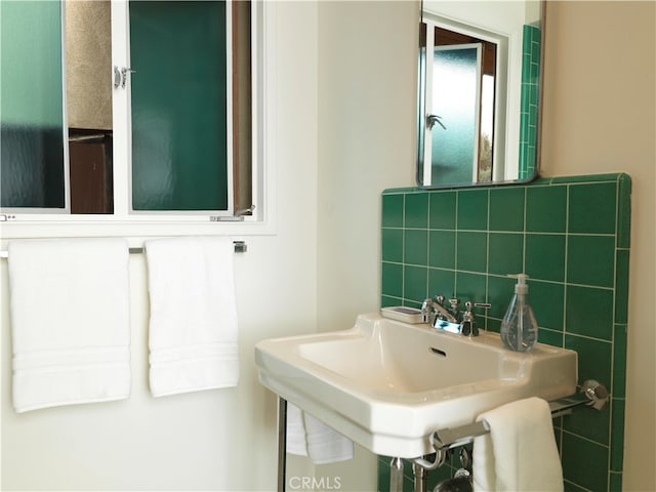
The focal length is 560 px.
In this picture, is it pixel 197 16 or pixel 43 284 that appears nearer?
pixel 43 284

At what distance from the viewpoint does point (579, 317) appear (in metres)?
1.14

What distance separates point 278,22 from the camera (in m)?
1.93

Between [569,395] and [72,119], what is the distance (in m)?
1.57

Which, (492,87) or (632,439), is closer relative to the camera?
(632,439)

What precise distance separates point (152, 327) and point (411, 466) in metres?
0.86

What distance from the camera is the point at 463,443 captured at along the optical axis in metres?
0.95

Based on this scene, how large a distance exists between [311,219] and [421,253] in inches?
23.2

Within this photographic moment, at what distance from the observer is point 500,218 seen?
4.30 feet

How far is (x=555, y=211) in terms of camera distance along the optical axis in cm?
118

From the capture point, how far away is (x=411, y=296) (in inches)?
62.7

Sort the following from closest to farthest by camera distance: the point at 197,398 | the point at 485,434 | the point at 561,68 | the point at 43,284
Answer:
the point at 485,434 < the point at 561,68 < the point at 43,284 < the point at 197,398

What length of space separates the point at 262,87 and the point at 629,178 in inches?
48.8

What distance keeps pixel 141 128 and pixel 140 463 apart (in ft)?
3.47

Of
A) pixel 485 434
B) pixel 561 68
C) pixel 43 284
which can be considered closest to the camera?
pixel 485 434

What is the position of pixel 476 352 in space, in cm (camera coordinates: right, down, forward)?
(33, 23, 124)

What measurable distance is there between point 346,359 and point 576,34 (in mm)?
929

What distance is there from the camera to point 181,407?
181 cm

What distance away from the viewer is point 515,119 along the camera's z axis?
1268mm

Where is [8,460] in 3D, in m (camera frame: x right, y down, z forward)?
(-0.90, 0.61, 1.58)

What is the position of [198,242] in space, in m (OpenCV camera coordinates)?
(-0.40, -0.01, 1.74)

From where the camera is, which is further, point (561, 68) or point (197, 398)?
point (197, 398)

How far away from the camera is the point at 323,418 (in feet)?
3.69
